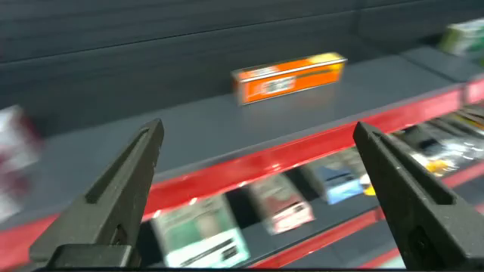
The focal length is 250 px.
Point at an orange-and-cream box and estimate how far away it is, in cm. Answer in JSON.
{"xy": [266, 81], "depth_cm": 40.5}
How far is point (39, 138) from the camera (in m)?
0.375
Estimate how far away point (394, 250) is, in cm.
101.6
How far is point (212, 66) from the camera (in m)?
0.528
